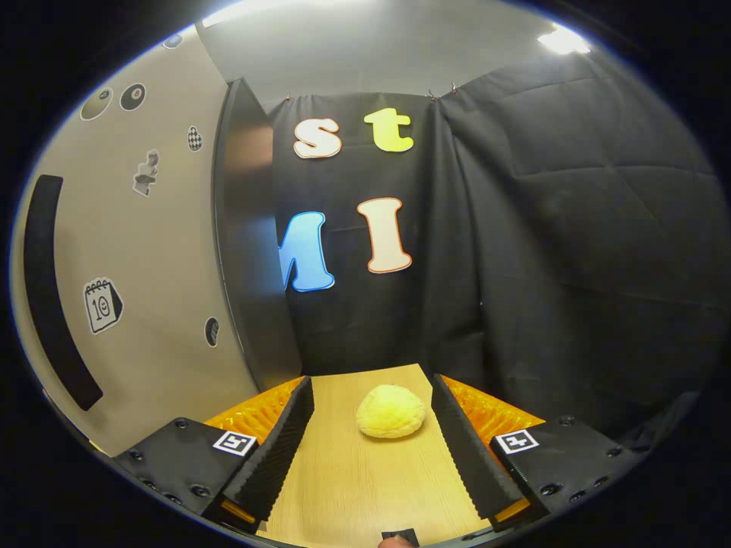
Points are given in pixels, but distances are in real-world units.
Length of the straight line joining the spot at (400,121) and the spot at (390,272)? It's about 77.0 centimetres.
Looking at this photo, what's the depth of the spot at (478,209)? 76.5 centimetres, roughly.
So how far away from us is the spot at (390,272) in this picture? Around 88.8 centimetres.
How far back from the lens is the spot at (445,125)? Estimated at 85.1 centimetres.
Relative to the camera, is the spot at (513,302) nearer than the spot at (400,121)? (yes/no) yes
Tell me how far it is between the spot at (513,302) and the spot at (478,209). My estimate is 38.0 centimetres.
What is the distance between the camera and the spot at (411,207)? Roughly 88.9 centimetres from the viewpoint.
